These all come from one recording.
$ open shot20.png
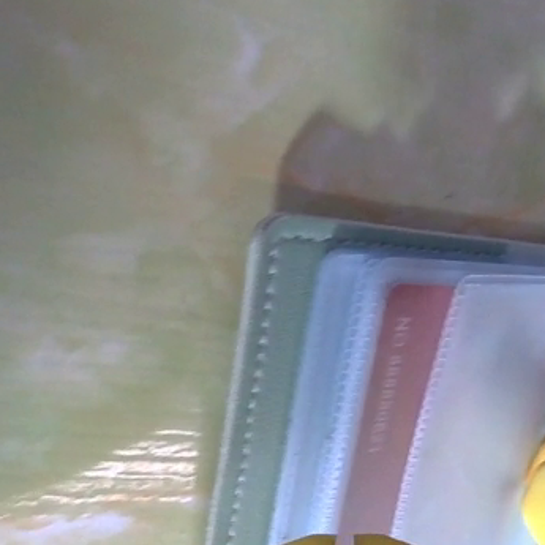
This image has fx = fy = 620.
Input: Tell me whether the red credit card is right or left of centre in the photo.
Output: right
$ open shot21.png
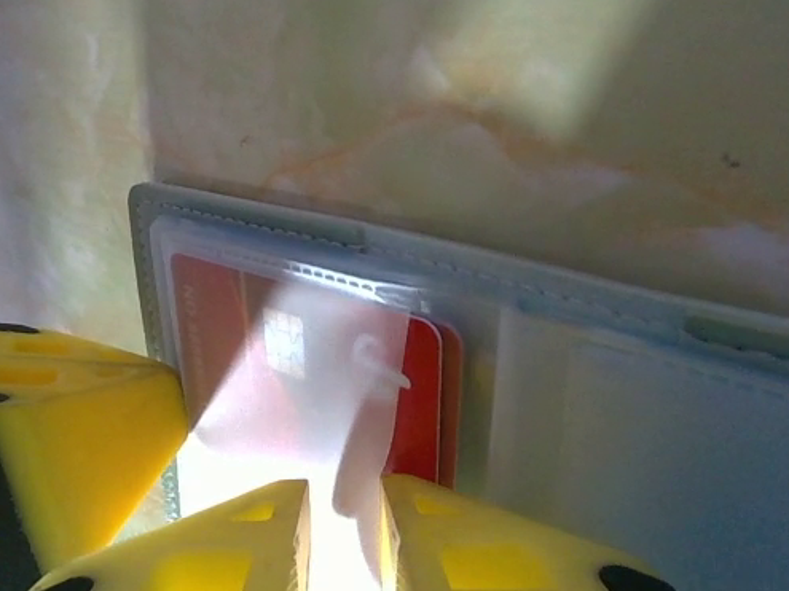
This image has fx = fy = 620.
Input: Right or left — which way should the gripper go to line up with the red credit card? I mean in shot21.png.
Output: left
